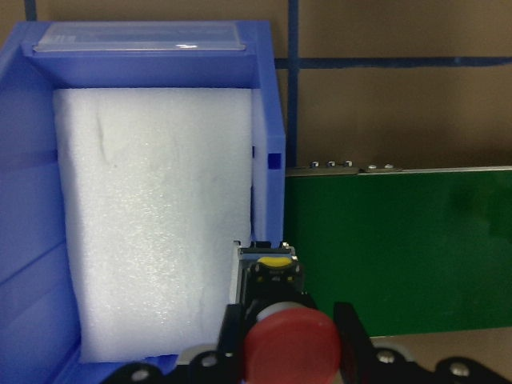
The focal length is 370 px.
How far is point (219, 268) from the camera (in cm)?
35.2
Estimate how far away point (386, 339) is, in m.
0.42
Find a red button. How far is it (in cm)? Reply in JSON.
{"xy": [290, 346], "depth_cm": 12.7}
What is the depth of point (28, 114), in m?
0.29
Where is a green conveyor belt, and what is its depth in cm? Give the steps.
Pixel: (400, 249)
Endpoints: (397, 174), (402, 333)
Size in the image = √((402 - 397)² + (333 - 174)²) = 159 px
Actual size ≈ 14.5 cm
Distance from the camera = focal length × actual size / size in the image = 370 × 14.5 / 159 = 33.7 cm
